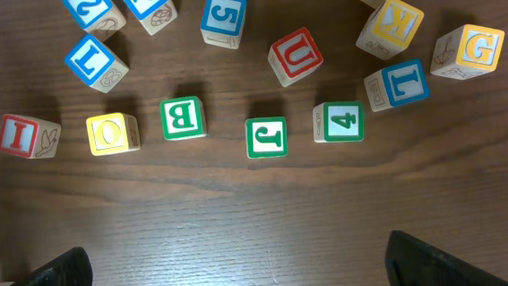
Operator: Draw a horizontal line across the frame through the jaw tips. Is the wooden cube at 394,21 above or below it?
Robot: above
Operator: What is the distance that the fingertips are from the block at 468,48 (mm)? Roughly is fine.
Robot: 243 millimetres
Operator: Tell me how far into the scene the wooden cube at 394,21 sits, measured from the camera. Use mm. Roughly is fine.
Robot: 214 millimetres
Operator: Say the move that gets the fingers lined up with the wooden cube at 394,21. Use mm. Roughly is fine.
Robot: right by 122 millimetres, up by 76 millimetres
